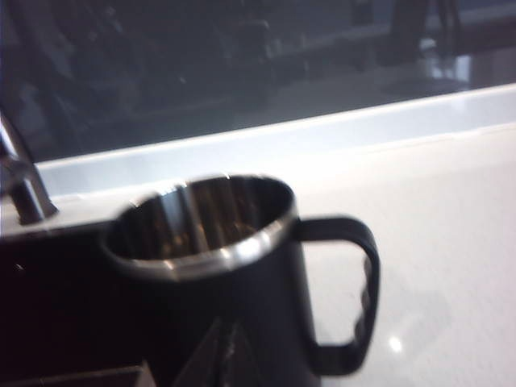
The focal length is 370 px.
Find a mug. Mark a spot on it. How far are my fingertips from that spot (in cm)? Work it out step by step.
Where the fingertips would meet: pixel (228, 335), depth ≈ 9.6 cm
Mug: pixel (234, 264), depth ≈ 12.5 cm
Forward = object depth - fingertip depth = 12.5 - 9.6 = 2.9 cm
Right of the fingertips ≈ -0.1 cm
Down from the fingertips ≈ -1.3 cm
Total distance = √(forward² + right² + down²) = √(2.9² + (-0.1)² + (-1.3)²) = 3.2 cm
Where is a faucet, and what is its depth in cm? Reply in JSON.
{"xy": [22, 183], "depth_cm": 46.4}
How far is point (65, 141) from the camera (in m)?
0.532
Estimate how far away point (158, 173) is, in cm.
53.3
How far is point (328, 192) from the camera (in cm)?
42.6
